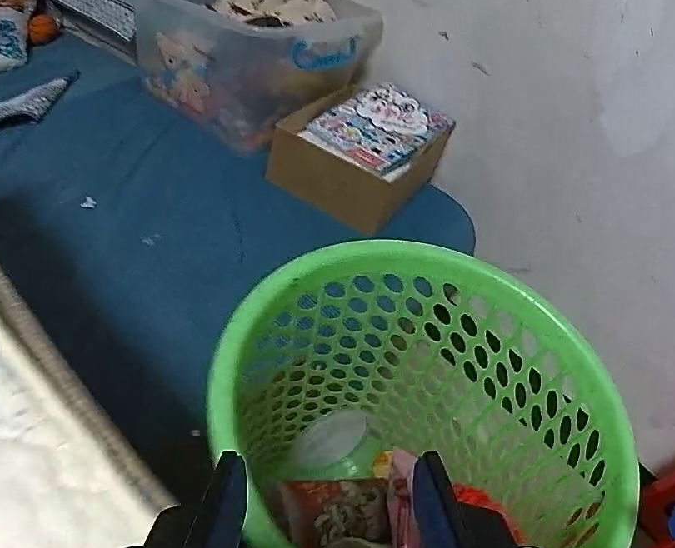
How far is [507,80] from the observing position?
31.10 inches

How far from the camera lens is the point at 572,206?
80.6 centimetres

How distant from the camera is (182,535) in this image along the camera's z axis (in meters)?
0.08

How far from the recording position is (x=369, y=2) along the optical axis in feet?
2.91

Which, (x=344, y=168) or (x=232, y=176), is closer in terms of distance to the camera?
(x=344, y=168)

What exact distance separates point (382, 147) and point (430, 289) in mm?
500

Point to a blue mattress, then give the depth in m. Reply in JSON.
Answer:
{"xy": [127, 221], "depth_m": 0.710}

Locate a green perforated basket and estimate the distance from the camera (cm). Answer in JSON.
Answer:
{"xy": [502, 354], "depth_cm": 38.1}

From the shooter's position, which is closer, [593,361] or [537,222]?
[593,361]

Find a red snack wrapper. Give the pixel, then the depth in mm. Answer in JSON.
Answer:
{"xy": [336, 508], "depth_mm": 384}

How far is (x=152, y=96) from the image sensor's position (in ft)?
3.19

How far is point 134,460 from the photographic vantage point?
0.620 ft

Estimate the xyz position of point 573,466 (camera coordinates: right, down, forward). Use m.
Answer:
(0.170, 0.133, 0.320)

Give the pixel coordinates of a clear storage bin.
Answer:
(252, 46)

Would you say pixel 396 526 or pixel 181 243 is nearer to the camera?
pixel 396 526

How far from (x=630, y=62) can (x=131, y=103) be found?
35.33 inches

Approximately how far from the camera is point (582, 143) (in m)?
0.75

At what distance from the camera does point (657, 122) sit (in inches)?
25.49

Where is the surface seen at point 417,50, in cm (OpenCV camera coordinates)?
(14.7, -41.4, 87.3)

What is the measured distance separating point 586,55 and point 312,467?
27.74 inches

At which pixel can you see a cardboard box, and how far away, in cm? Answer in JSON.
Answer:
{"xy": [361, 162], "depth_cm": 80.3}

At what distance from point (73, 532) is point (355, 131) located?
2.567 feet
